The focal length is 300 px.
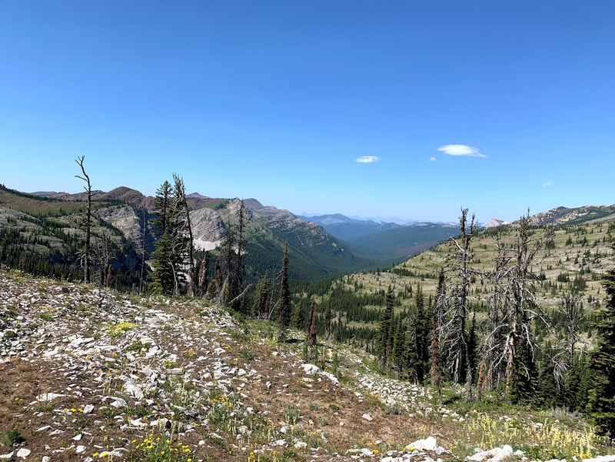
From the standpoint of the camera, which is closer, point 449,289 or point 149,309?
point 449,289

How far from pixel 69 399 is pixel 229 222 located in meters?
37.7

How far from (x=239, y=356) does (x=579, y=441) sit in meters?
17.8

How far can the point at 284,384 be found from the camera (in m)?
18.3

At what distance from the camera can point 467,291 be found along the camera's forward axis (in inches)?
925

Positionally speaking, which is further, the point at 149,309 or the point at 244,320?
the point at 244,320

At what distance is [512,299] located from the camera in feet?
77.7

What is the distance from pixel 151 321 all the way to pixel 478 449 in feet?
74.3

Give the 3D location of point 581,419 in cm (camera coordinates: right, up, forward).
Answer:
(2020, -1385, 2217)

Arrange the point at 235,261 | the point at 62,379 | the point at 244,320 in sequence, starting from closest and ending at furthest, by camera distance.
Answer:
the point at 62,379 < the point at 244,320 < the point at 235,261

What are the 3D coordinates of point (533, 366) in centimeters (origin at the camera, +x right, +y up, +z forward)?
(2810, -1675, 3734)

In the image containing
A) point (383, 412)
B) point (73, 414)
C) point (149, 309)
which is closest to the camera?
point (73, 414)

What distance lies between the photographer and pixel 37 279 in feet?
91.9

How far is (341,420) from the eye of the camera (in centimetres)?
1509

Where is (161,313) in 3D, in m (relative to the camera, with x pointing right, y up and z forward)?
(-13.11, -7.33, 26.94)

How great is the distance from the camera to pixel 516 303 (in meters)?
22.8

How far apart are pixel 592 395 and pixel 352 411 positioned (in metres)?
37.0

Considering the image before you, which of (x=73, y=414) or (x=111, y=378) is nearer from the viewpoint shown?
(x=73, y=414)

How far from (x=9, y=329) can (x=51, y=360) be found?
523cm

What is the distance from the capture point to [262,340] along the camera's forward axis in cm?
2588

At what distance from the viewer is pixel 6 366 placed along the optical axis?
44.0ft

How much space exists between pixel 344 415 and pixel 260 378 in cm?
543

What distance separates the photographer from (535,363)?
38.2 meters
